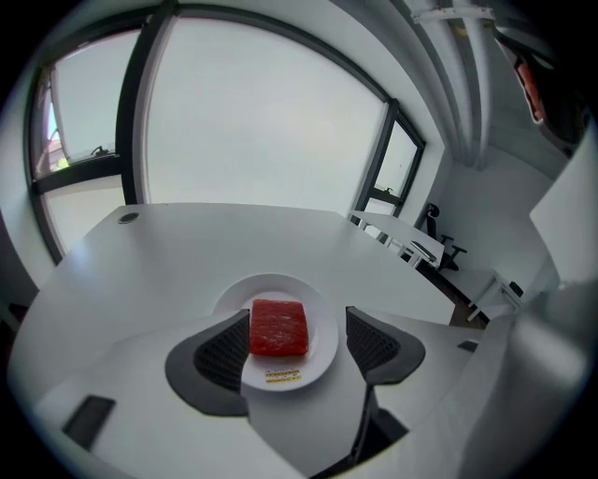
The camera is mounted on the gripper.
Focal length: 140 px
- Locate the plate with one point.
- (272, 283)
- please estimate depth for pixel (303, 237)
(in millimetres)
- approximately 372 millimeters
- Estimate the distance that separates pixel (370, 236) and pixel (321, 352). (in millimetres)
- approximately 454 millimeters
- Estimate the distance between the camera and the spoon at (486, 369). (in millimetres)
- not found
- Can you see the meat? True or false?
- true
